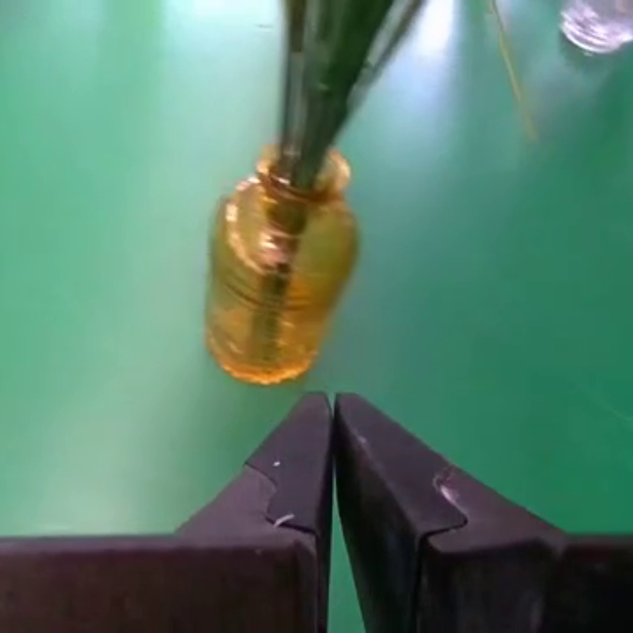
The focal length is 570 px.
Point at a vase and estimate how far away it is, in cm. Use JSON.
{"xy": [285, 229], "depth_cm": 22.0}
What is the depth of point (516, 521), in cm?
6.0
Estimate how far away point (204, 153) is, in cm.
38.0
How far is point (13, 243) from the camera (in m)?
0.32
